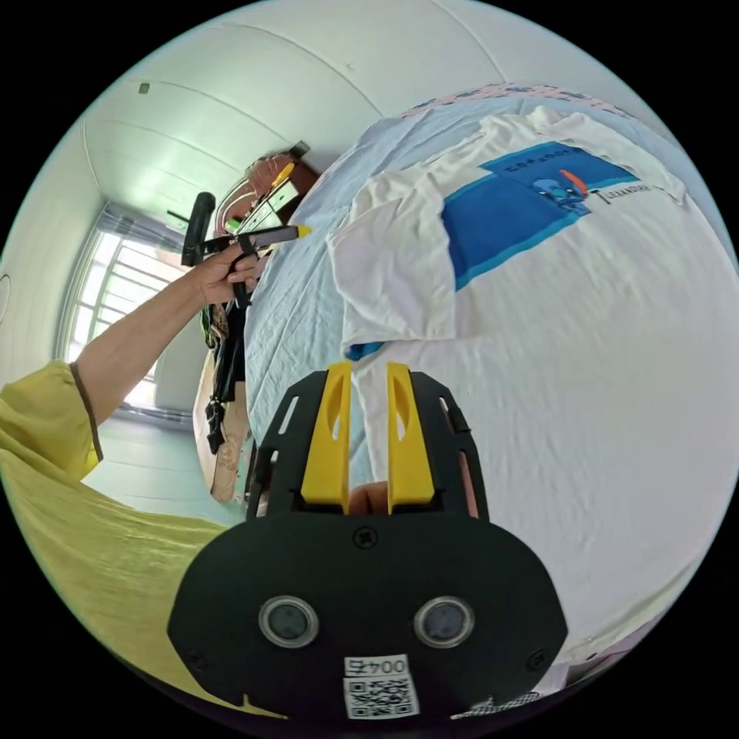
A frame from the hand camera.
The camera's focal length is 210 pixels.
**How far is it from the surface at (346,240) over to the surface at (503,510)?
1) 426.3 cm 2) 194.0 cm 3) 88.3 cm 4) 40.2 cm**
4)

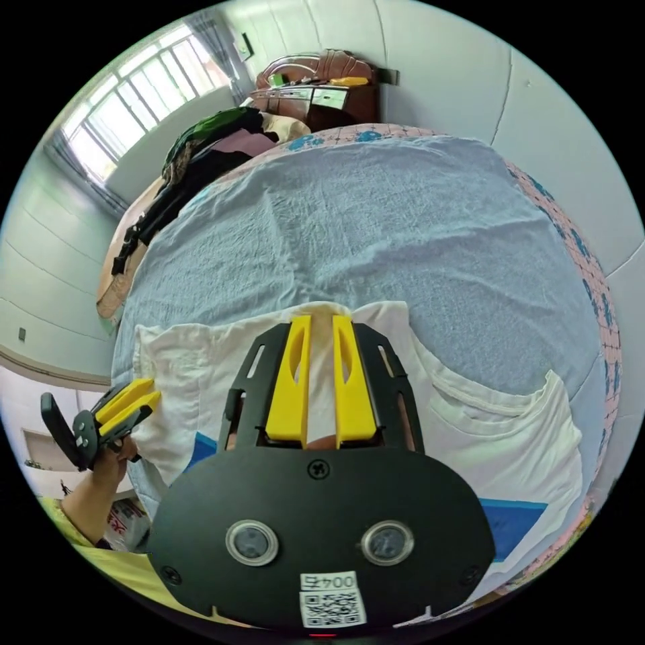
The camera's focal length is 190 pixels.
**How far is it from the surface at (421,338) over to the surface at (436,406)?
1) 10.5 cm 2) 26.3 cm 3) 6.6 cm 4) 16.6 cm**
3)

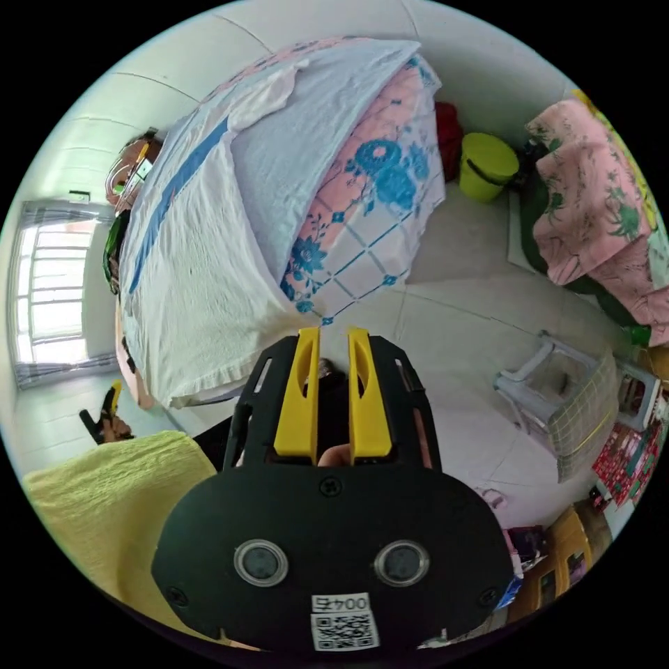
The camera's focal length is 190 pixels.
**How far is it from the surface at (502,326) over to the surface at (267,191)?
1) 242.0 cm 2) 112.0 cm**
2)

